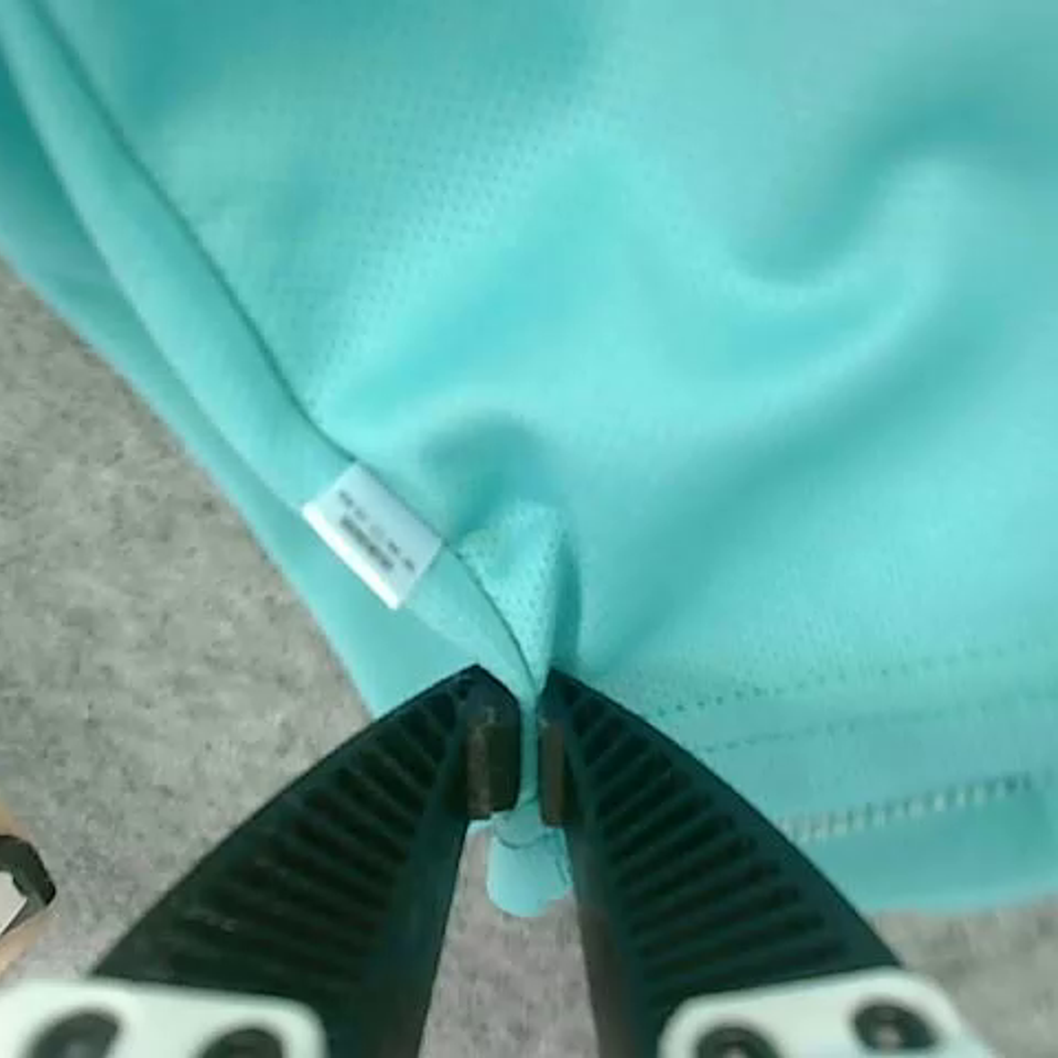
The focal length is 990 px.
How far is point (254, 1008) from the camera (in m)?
0.072
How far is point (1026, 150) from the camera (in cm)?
11.2
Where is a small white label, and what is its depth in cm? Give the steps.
Location: (375, 536)
Edge pixels: (329, 488), (419, 578)
Size in pixels = √((419 - 329)² + (578 - 488)²) = 127 px
Physical size ≈ 1.8 cm
Depth = focal length · physical size / size in pixels = 990 · 1.8 / 127 = 14.0 cm
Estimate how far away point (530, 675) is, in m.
0.139
